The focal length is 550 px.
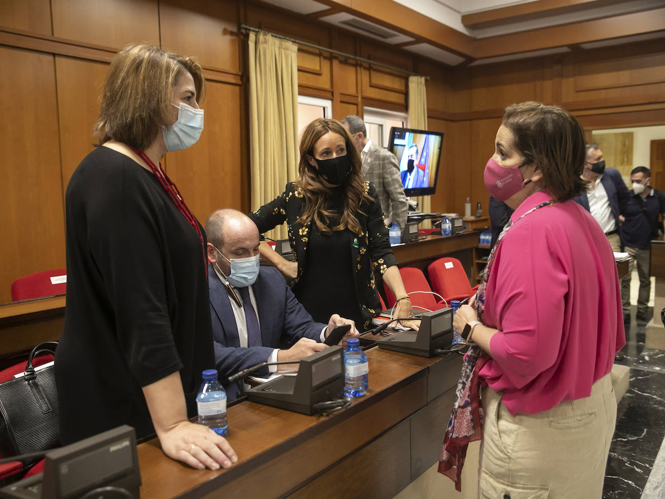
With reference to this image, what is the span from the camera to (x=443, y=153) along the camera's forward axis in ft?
27.1

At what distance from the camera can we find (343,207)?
2347 mm

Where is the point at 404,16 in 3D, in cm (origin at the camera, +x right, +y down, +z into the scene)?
(79, -254, 595)

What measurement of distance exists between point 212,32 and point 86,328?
13.7 ft

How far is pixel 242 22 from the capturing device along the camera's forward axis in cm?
491

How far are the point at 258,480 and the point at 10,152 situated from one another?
326 centimetres

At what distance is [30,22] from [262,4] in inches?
84.3

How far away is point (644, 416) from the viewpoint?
3285 millimetres

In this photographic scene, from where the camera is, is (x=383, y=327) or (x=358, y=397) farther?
(x=383, y=327)

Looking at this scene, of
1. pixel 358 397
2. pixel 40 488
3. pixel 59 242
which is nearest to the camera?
pixel 40 488

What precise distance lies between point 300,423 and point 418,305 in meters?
2.09

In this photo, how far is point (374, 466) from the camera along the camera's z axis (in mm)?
1540

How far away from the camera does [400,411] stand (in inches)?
63.7

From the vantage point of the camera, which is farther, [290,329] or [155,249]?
[290,329]

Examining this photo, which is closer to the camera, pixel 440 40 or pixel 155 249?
pixel 155 249

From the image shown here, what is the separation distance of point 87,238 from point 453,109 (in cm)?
791

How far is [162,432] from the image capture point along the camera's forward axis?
1.08 meters

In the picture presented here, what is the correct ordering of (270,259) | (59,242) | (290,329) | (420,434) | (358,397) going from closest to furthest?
(358,397) < (420,434) < (290,329) < (270,259) < (59,242)

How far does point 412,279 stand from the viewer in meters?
3.37

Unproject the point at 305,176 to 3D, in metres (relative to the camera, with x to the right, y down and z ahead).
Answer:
(-0.12, -0.32, 2.36)

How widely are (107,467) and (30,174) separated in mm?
3287

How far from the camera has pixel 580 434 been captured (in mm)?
1282

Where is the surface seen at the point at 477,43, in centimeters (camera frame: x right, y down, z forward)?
(198, -282, 744)
